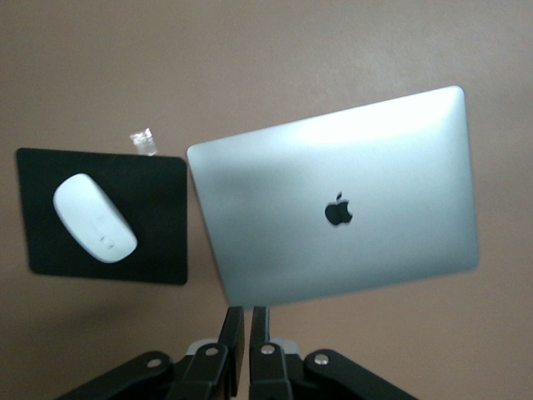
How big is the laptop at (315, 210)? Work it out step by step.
Real size ≈ 30.5 cm
Endpoints: (209, 234), (471, 175)
Apparent size = √((471 − 209)² + (234 − 175)²) = 269 px
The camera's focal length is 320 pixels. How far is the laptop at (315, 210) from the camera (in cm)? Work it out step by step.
Depth = focal length × real size / apparent size = 320 × 30.5 / 269 = 36.3 cm
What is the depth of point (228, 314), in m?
0.15
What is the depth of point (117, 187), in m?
0.38
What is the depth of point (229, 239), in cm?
38.4
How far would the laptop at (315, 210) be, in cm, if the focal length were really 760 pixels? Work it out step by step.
Depth = focal length × real size / apparent size = 760 × 30.5 / 269 = 86.2 cm
